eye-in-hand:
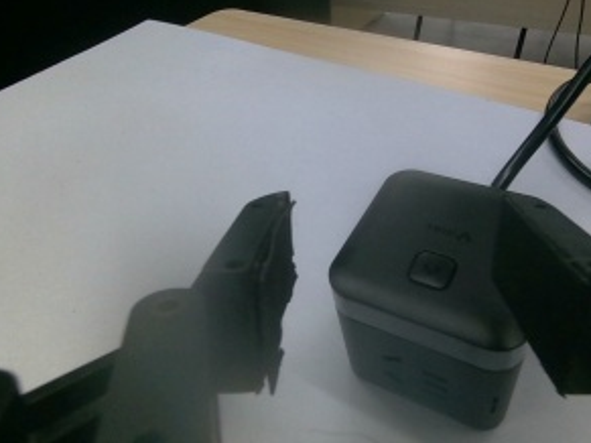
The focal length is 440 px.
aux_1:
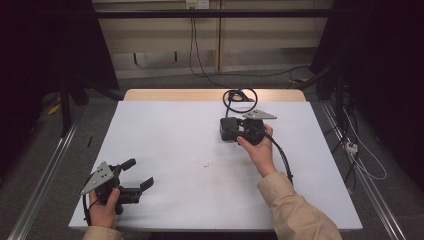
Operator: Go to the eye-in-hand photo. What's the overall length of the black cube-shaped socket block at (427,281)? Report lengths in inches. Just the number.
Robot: 3.2
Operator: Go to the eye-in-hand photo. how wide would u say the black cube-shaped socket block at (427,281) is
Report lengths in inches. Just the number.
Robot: 1.8
